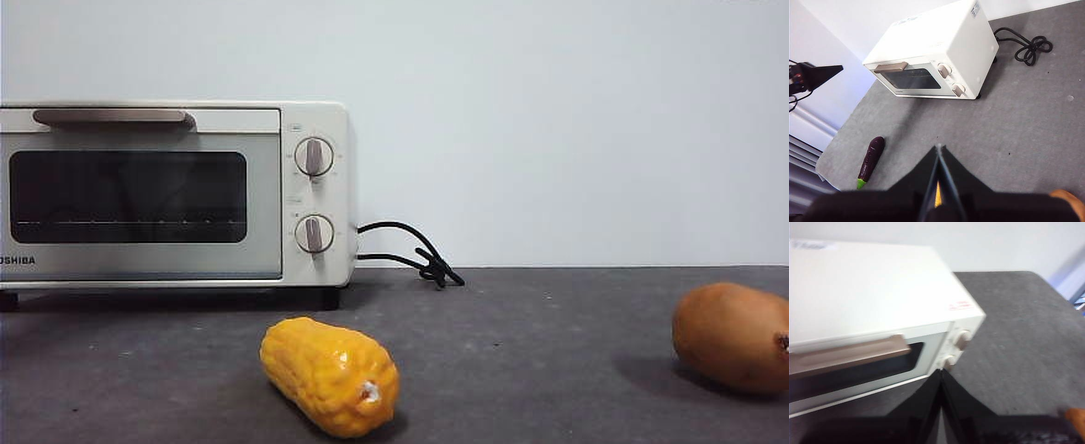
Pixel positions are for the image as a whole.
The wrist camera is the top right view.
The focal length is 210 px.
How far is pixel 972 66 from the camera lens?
0.522 meters

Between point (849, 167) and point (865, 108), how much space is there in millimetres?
277

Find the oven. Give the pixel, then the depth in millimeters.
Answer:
[937, 55], 461 millimeters

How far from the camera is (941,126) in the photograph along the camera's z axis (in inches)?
24.35

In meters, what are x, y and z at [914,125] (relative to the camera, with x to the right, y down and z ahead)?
(-0.087, 0.050, 0.686)

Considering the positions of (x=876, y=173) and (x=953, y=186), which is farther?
(x=876, y=173)

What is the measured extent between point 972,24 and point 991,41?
0.111m

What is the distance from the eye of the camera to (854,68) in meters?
1.538

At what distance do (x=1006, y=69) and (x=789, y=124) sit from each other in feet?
4.508

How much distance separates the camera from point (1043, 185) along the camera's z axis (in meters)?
0.394

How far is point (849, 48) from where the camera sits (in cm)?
141.5

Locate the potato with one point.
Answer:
(1066, 196)

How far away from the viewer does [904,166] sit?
1.982 ft

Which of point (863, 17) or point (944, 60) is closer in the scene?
point (944, 60)

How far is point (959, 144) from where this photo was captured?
0.547 metres

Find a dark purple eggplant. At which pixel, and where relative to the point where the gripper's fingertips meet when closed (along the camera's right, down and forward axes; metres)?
[871, 159], offset (-0.215, 0.127, 0.513)

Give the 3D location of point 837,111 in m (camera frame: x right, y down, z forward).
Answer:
(-0.748, 0.006, 1.525)

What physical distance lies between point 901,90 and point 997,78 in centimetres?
32.5

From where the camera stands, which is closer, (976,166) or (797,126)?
(976,166)

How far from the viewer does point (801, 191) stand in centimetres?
144.8
